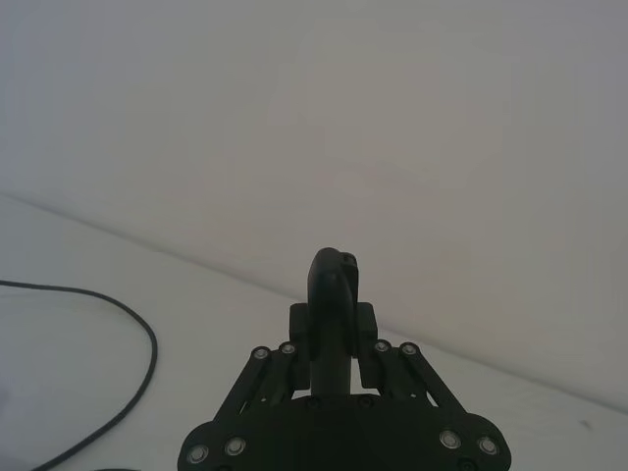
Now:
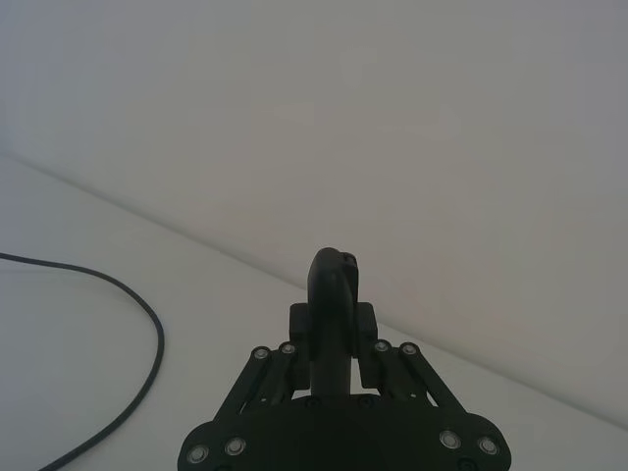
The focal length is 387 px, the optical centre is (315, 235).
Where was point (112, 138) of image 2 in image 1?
[98, 172]
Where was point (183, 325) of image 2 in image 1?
[172, 335]
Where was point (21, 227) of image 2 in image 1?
[16, 257]
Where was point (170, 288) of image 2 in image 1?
[158, 305]
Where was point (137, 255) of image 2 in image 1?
[127, 277]
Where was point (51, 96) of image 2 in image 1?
[39, 136]
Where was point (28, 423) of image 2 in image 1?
[42, 424]
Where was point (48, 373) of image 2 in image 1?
[55, 383]
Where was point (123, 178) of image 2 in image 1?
[109, 207]
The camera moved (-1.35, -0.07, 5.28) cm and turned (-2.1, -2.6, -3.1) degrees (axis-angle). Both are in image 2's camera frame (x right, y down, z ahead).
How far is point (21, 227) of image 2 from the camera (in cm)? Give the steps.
Match in image 1: (16, 257)
Lens distortion: small
Without the rotation = (16, 257) rotated by (2.1, 2.6, 3.1) degrees = (43, 227)
Shift in x = 43 - 21 = 22 px
Pixels from centre = 43 - 315 = -272 px
Depth = (focal length · move right - pixels from centre · move ahead) / shift = (387 · (-1.35) - (-272) · 5.28) / 22 = (-522.45 - (-1436.16)) / 22 = 913.71 / 22 = 41.5 cm
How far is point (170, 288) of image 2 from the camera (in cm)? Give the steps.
Match in image 1: (158, 305)
Lens distortion: small
Without the rotation = (158, 305) rotated by (2.1, 2.6, 3.1) degrees = (176, 281)
Shift in y = 281 - 288 = -7 px, too small to triangulate
Depth by eye ≈ 36.6 cm
